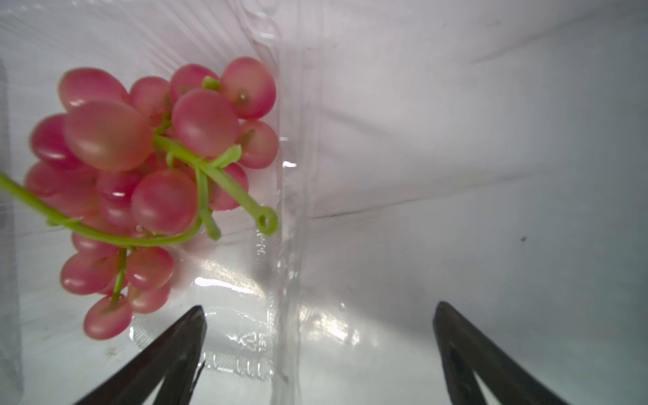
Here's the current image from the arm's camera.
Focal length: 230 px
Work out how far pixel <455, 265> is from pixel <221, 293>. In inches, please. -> 4.7 in
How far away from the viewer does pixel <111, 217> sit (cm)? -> 8.3 cm
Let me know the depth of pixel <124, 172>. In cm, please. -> 7.3 cm
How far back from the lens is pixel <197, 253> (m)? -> 0.125 m
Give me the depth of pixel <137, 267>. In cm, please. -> 9.5 cm
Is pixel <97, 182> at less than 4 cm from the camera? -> no
